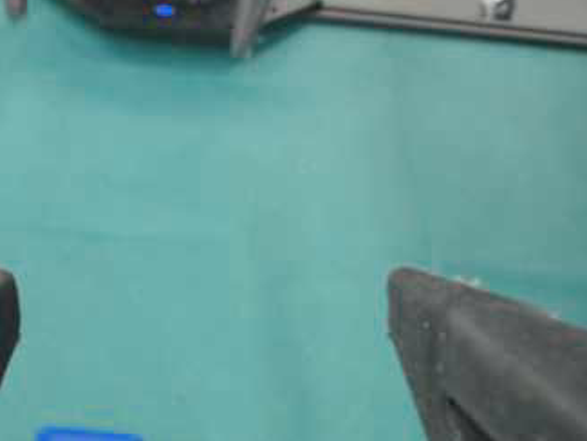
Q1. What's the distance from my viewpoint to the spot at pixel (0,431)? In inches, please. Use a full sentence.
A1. The distance from the camera to the spot at pixel (0,431) is 18 inches.

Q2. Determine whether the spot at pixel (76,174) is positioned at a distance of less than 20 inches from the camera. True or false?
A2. False

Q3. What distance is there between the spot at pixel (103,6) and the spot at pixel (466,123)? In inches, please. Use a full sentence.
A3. The straight-line distance between the spot at pixel (103,6) and the spot at pixel (466,123) is 9 inches.

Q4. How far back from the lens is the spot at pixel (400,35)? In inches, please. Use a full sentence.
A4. Looking through the camera, the spot at pixel (400,35) is about 30 inches away.

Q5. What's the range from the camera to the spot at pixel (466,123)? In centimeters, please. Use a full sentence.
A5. The spot at pixel (466,123) sits 70 centimeters from the camera.

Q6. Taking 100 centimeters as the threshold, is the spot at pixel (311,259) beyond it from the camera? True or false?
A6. False

